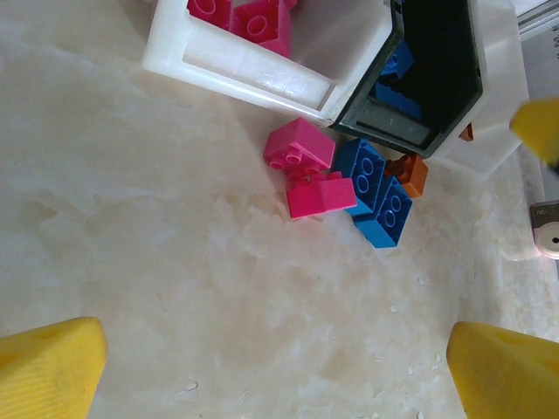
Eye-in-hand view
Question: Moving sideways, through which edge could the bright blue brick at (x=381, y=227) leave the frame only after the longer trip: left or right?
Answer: Left

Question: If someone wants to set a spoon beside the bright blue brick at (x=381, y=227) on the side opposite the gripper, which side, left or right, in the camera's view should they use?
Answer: Right

